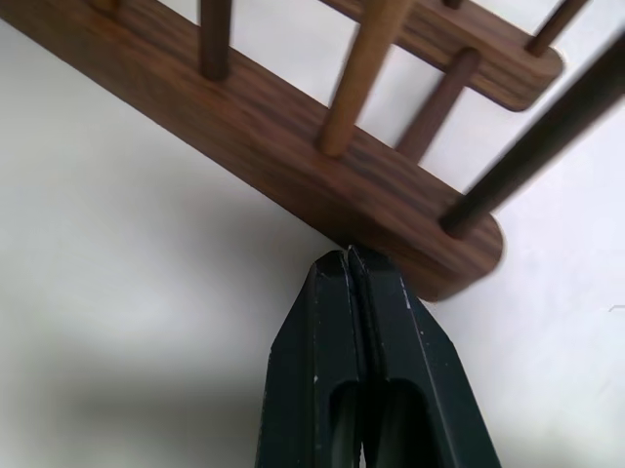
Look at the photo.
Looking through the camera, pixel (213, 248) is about 10 centimeters away.
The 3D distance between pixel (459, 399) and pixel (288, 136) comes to 7 centimeters.
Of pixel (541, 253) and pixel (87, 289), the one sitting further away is pixel (541, 253).
